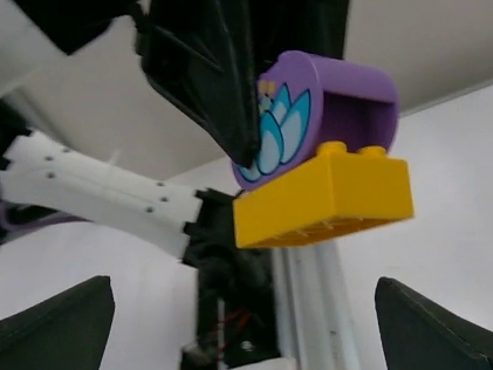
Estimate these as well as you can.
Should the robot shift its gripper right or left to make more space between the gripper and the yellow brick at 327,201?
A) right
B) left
B)
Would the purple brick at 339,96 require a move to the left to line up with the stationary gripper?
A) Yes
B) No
A)
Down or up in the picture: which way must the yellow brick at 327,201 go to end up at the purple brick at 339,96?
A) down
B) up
B)
